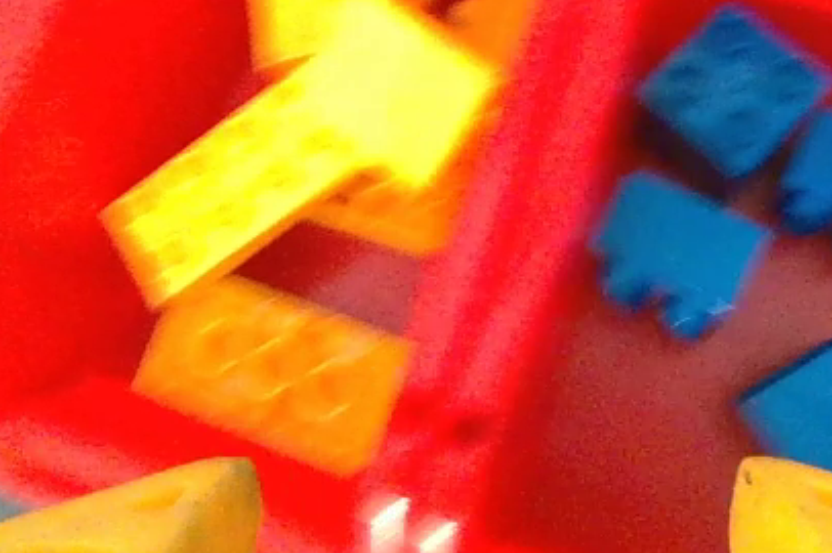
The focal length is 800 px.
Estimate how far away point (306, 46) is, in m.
0.21
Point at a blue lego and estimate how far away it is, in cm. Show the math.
Location: (671, 244)
Endpoints: (600, 221), (738, 290)
Size in pixels = sqrt((738 - 600)^2 + (290 - 221)^2) = 154 px
Physical size ≈ 3.2 cm
Distance = focal length * physical size / size in pixels = 800 * 3.2 / 154 = 16.6 cm
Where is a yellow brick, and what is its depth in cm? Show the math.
Location: (246, 357)
Endpoints: (247, 436), (301, 299)
Size in pixels = sqrt((301 - 247)^2 + (436 - 299)^2) = 147 px
Physical size ≈ 3.6 cm
Distance = focal length * physical size / size in pixels = 800 * 3.6 / 147 = 19.6 cm
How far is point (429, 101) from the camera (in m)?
0.17
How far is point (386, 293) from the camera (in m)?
0.22
